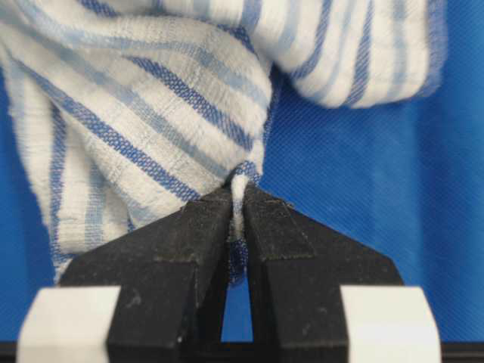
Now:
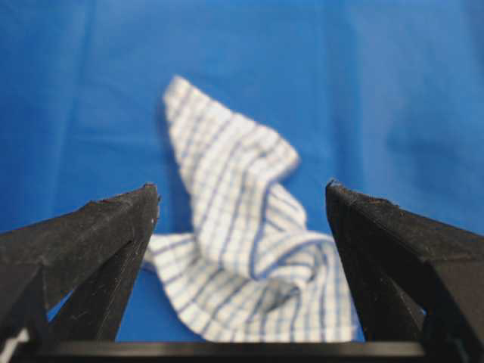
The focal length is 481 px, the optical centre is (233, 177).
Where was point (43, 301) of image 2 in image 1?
on the gripper
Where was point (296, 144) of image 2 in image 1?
out of view
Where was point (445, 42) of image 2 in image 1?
out of view
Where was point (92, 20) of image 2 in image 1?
out of view
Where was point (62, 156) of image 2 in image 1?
out of view
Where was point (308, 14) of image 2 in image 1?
out of view
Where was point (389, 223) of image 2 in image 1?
on the gripper
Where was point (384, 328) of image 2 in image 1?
on the gripper
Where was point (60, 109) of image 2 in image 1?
out of view
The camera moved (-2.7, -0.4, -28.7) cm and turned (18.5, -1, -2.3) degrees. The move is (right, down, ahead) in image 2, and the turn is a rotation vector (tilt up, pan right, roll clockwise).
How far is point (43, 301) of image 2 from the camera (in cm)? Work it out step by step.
Same point in image 1: it moves with the camera, so can't triangulate
Depth ~ 9.0 cm
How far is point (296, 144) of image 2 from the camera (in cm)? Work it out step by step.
Same point in image 1: out of view, so can't triangulate
Depth ~ 51.0 cm
